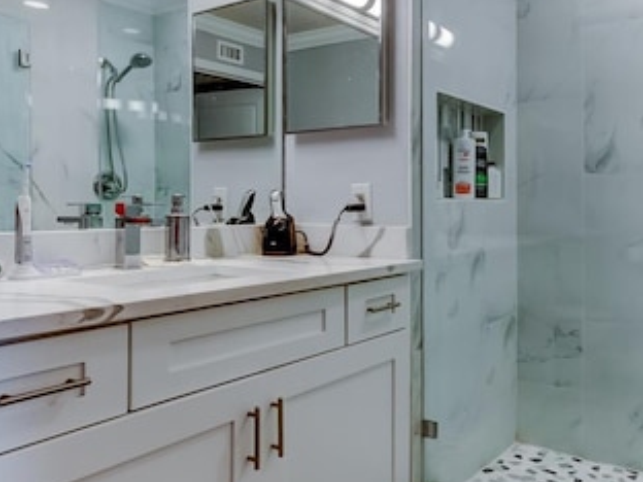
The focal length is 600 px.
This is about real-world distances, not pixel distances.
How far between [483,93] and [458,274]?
0.67 meters

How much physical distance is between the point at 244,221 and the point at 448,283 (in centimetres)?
72

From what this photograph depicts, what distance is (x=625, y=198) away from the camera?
1.81 metres

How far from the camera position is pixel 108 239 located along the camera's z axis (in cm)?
171

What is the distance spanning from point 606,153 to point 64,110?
5.27 ft

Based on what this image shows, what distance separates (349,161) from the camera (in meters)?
1.99

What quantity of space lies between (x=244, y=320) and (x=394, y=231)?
71 centimetres

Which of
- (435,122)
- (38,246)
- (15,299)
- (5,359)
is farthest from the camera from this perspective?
(435,122)

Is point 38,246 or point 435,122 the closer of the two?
point 38,246

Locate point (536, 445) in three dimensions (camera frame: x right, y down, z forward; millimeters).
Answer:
(791, 742, 2164)

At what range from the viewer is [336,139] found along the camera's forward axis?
6.62ft

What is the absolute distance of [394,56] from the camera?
187 centimetres

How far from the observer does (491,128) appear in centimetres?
216

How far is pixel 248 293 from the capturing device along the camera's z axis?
4.20 ft

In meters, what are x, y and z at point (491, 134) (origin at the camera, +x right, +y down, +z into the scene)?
(0.64, -0.40, 2.17)

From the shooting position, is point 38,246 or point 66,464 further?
point 38,246

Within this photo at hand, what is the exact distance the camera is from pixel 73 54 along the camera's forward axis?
1.62m

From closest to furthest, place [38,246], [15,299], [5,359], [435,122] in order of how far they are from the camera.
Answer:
[5,359], [15,299], [38,246], [435,122]

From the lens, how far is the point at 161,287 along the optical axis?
4.50ft

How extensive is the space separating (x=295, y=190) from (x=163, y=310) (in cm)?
106

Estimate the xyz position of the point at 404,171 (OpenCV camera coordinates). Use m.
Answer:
(0.27, -0.22, 1.85)

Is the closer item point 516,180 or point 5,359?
point 5,359

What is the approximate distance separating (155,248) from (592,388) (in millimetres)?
1499
